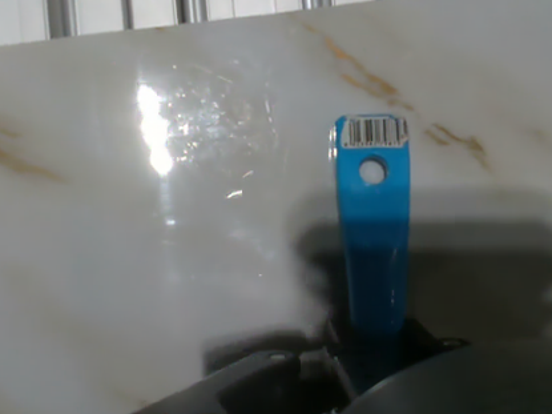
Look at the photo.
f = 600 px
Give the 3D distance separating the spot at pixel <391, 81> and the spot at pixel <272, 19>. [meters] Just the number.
0.048
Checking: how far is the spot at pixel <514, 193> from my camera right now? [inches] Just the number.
8.6
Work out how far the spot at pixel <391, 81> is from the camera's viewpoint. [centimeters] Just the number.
21.5
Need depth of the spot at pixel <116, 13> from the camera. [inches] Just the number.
8.3
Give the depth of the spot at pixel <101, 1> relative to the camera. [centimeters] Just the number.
21.2
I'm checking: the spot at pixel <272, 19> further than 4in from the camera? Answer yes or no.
Yes
